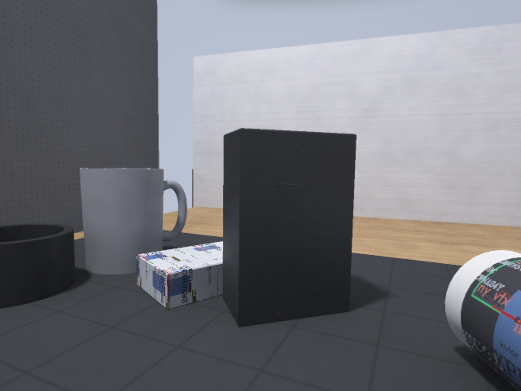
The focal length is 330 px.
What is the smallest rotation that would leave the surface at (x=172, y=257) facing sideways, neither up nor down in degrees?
about 90°
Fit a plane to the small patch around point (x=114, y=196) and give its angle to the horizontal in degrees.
about 88°
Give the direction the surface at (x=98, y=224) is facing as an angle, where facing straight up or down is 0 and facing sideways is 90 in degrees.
about 88°
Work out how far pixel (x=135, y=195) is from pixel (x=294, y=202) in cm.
about 17.3 cm
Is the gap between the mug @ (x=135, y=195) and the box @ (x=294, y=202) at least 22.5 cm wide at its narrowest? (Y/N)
N
